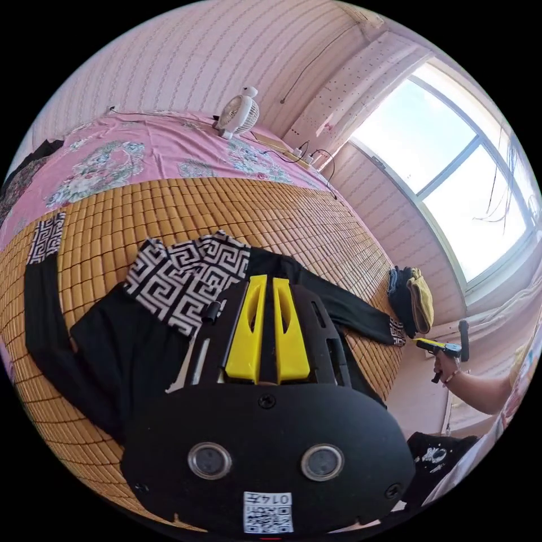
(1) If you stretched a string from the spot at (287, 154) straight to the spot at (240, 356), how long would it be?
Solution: 106.3 centimeters
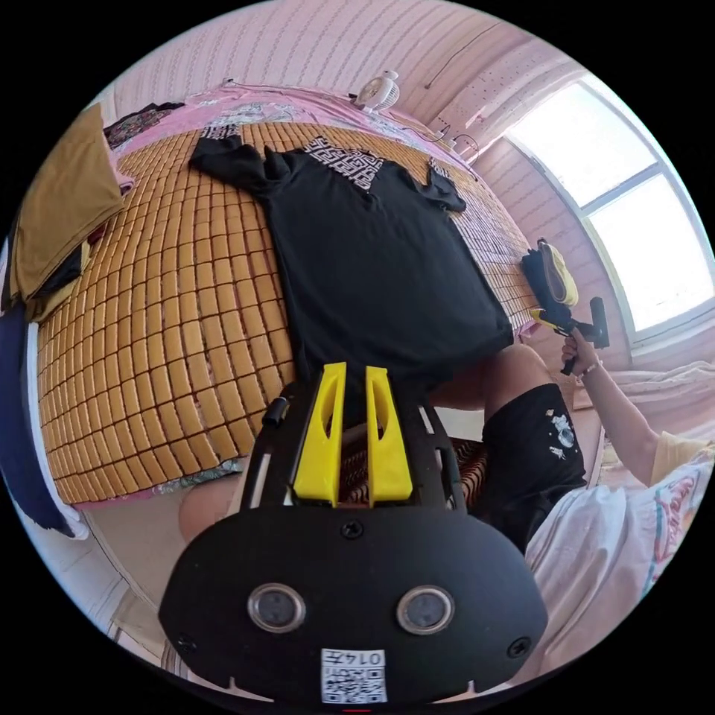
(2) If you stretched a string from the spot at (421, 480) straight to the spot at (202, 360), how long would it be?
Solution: 21.9 centimeters
